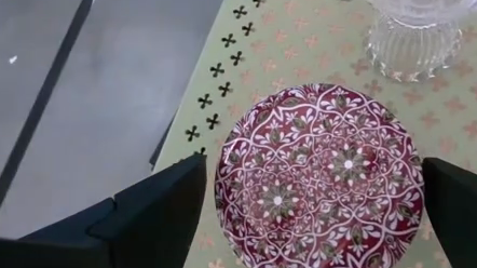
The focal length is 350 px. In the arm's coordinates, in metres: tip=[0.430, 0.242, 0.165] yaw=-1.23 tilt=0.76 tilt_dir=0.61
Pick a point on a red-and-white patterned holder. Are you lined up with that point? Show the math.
Red-and-white patterned holder: pixel (317, 188)
Spot straight below the gripper: (311, 171)
Gap right in the image ≈ 0.003 m
Gap up in the image ≈ -0.007 m
Image right, in the arm's axes = (cos(yaw), sin(yaw)) = (cos(-1.23), sin(-1.23)) = (0.334, -0.942)
Image up, in the arm's axes = (-sin(yaw), cos(yaw)) = (0.942, 0.334)
Move = gap right · image right + gap up · image up = 0.003 · (0.334, -0.942) + (-0.007) · (0.942, 0.334) = (-0.006, -0.005) m
Goal = tip + move = (0.430, 0.242) + (-0.006, -0.005) = (0.424, 0.237) m
Length of the move = √((-0.006)² + (-0.005)²) = 0.008 m
Lined up (within 0.02 m)? 0.008 < 0.02, so yes
